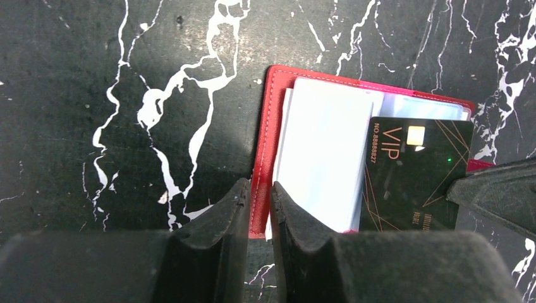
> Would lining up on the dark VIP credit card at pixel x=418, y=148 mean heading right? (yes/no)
Yes
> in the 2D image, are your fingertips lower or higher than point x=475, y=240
Higher
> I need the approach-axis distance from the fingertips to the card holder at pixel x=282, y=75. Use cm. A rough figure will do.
5 cm
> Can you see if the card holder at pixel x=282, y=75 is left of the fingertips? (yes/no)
No
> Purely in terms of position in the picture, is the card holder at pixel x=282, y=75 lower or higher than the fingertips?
Higher
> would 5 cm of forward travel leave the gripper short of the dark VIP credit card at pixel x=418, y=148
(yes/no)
No
